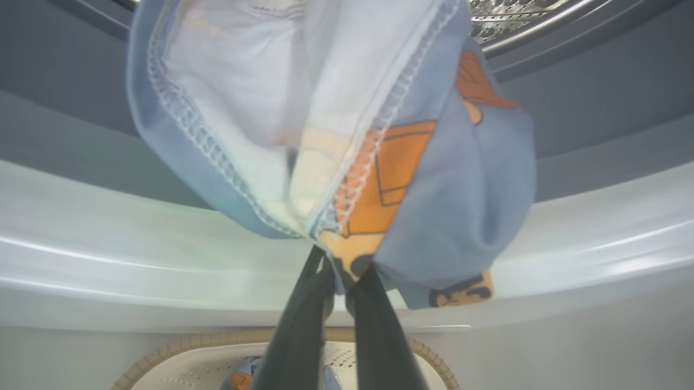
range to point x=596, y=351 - 42.6 centimeters
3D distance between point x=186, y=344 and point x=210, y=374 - 5.4 centimeters
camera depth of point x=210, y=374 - 22.9 centimeters
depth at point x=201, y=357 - 20.7 centimeters
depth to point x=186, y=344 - 20.0 centimeters
